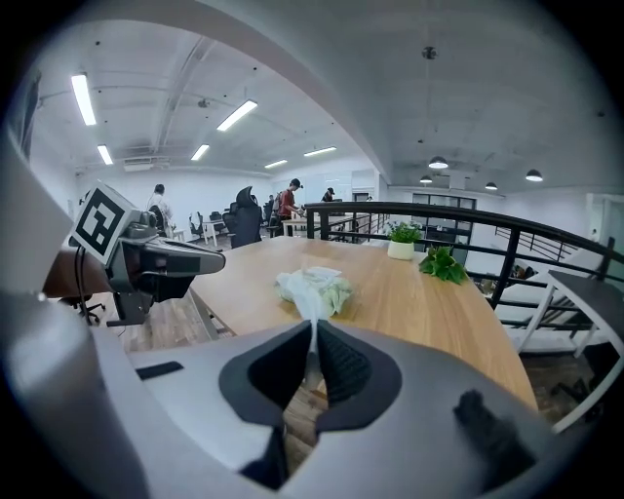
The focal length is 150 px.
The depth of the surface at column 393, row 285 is 43 centimetres.
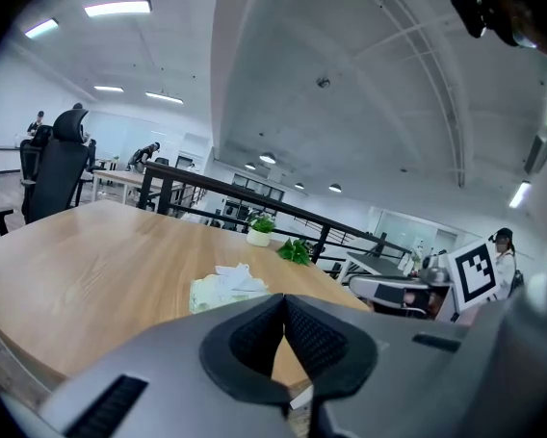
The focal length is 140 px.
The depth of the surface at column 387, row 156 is 334 centimetres.
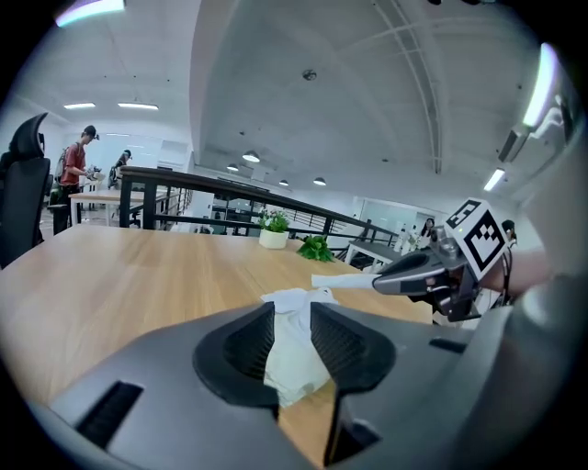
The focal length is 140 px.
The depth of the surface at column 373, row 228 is 220 centimetres.
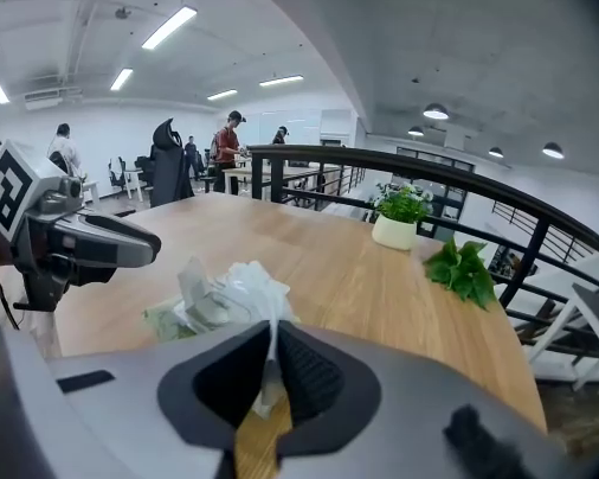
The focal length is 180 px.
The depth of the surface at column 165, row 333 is 14 centimetres.
